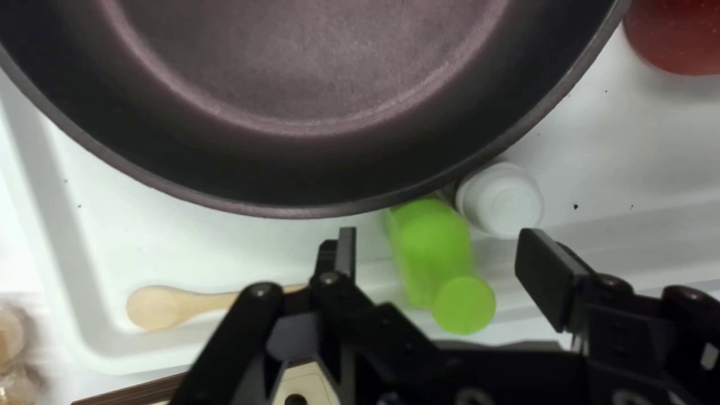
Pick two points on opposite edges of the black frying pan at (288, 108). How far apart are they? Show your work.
Real span ≈ 23.2 cm
Opposite edges: (40, 108), (550, 108)
Span in the image = 550 - 40 = 510 px
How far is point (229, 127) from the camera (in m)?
0.24
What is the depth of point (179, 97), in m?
0.24
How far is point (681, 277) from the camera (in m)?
0.23
